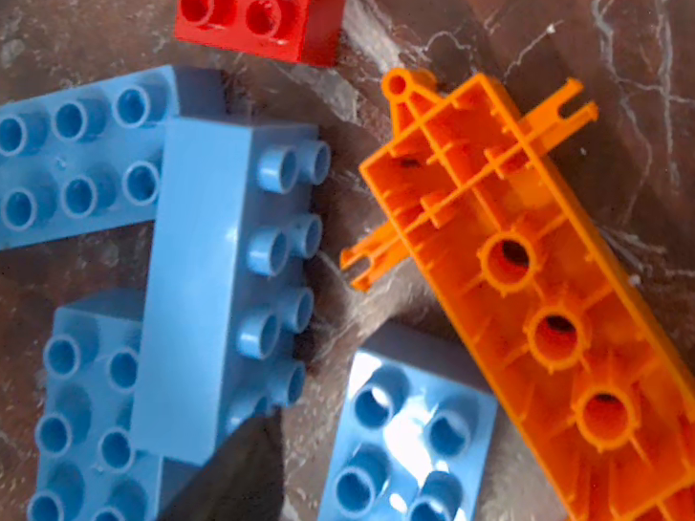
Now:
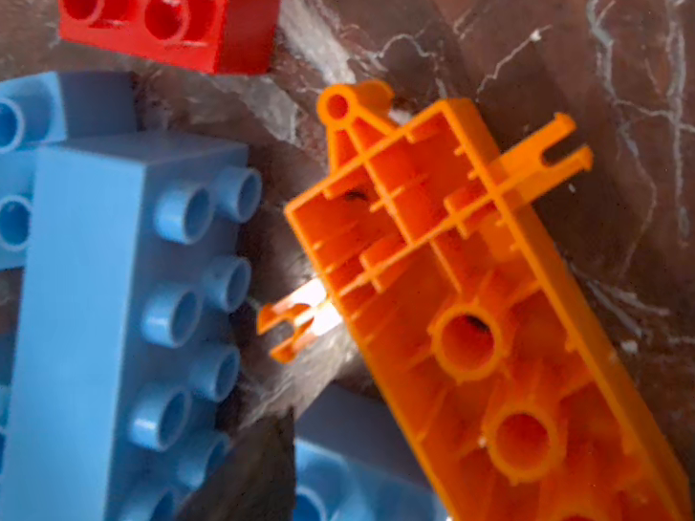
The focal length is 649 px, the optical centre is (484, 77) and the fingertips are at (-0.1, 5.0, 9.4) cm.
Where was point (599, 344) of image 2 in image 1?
[613, 263]
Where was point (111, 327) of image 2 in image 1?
[224, 258]
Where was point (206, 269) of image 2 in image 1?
[291, 220]
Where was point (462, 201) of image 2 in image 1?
[498, 152]
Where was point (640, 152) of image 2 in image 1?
[638, 119]
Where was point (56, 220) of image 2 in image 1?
[180, 175]
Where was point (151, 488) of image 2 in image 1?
[250, 393]
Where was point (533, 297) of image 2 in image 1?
[559, 228]
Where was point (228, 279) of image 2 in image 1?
[306, 231]
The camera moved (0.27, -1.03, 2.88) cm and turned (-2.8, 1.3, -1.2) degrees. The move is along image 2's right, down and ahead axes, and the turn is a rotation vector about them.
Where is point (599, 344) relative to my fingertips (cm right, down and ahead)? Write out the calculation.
Same point in image 1: (613, 263)
Lens distortion: small
With the camera's turn undone = (613, 263) rotated by (2.8, -1.3, 1.2) degrees = (593, 231)
Parallax in y = 231 - 344 = -113 px
Pixels from centre = 231 - 77 = 154 px
Depth = (focal length · move down - pixels from centre · move ahead) / parallax = (649 · (-1.03) - 154 · 2.88) / (-113) = (-668.47 - 443.52) / (-113) = -1111.99 / (-113) = 9.8 cm
Right of the camera ≈ 1.7 cm
Down from the camera ≈ 3.8 cm
Offset = (right, down, depth) - fingertips = (1.7, 3.8, 9.8) - (-0.1, 5.0, 9.4) = (1.8, -1.2, 0.4) cm
Would closing now pinch that exact spot? maybe
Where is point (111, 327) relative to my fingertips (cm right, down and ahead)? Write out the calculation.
Same point in image 1: (224, 258)
Lens distortion: small
With the camera's turn undone = (224, 258) rotated by (2.8, -1.3, 1.2) degrees = (207, 220)
Parallax in y = 220 - 327 = -107 px
Pixels from centre = 220 - 77 = 143 px
Depth = (focal length · move down - pixels from centre · move ahead) / parallax = (649 · (-1.03) - 143 · 2.88) / (-107) = (-668.47 - 411.84) / (-107) = -1080.31 / (-107) = 10.1 cm
Right of the camera ≈ -5.8 cm
Down from the camera ≈ 3.6 cm
Offset = (right, down, depth) - fingertips = (-5.8, 3.6, 10.1) - (-0.1, 5.0, 9.4) = (-5.7, -1.4, 0.7) cm
Would closing now pinch that exact spot? no
